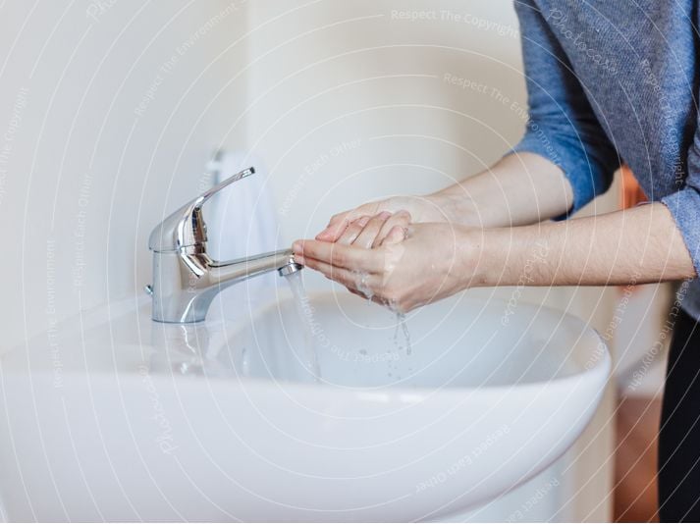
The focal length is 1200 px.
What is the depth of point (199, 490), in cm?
99.5
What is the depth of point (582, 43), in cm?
122.4
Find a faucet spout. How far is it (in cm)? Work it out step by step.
Position in the image: (194, 264)
Opposite edges: (151, 288), (291, 250)
Size in the image = √((291 − 151)² + (288 − 250)²) = 145 px
Real size ≈ 14.0 cm
Distance from the camera = focal length × real size / size in the image = 1200 × 14.0 / 145 = 115.9 cm
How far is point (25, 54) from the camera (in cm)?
105.5
